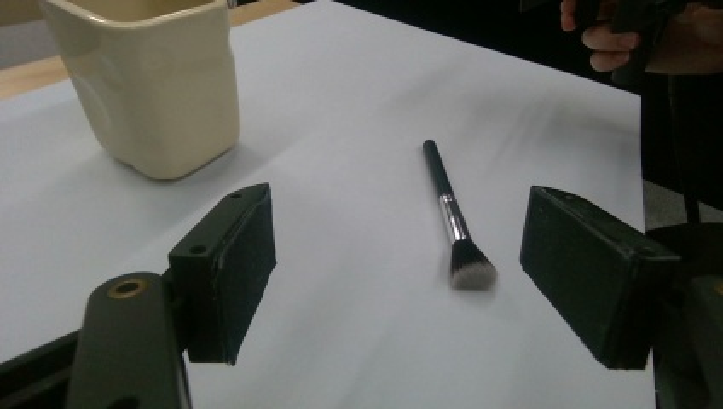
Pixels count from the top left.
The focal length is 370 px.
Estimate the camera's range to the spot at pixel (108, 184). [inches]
That's 9.9 in.

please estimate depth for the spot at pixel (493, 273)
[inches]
Roughly 8.8 in.

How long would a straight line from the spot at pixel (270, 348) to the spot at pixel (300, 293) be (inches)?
That's roughly 1.4 in.

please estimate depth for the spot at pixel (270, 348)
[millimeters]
About 185 mm from the camera.

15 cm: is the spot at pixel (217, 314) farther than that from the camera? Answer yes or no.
no

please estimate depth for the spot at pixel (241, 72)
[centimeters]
39.3 cm or so.

